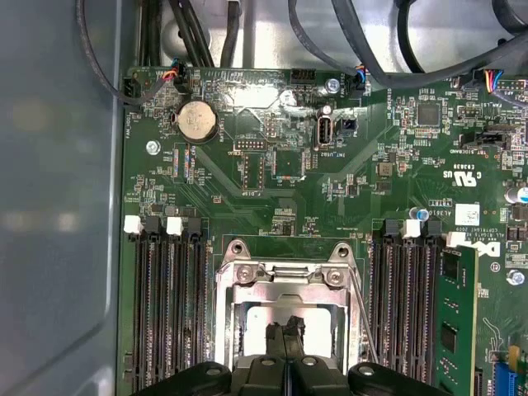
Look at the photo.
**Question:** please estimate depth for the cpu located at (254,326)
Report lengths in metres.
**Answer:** About 0.165 m from the camera.

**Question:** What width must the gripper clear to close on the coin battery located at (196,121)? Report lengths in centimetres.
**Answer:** 2.3 cm, roughly.

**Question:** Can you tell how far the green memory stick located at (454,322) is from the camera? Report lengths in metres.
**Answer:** Roughly 0.154 m from the viewpoint.

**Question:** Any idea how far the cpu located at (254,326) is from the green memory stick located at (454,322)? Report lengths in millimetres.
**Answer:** Roughly 96 mm in a straight line.

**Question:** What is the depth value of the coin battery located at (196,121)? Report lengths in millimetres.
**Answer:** 169 mm or so.

